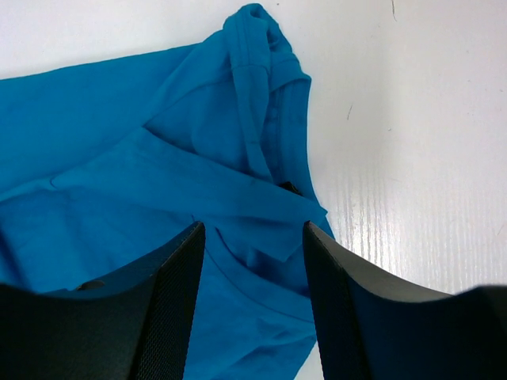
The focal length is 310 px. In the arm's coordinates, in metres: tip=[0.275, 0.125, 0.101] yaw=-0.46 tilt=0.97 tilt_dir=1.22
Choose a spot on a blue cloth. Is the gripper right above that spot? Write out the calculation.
Blue cloth: at (127, 150)
Spot straight below the gripper: (269, 224)
Error right in the image ≈ -0.098 m
Error up in the image ≈ 0.052 m
Image right, in the arm's axes = (cos(yaw), sin(yaw)) = (cos(-0.46), sin(-0.46)) = (0.896, -0.444)
Image up, in the arm's axes = (-sin(yaw), cos(yaw)) = (0.444, 0.896)
Move = error right × image right + error up × image up = -0.098 × (0.896, -0.444) + 0.052 × (0.444, 0.896) = (-0.065, 0.090) m
Goal = tip + move = (0.275, 0.125) + (-0.065, 0.090) = (0.210, 0.215) m
Distance to move = √((-0.065)² + 0.090²) = 0.111 m
Lined up (within 0.02 m)? 0.111 ≥ 0.02, so no
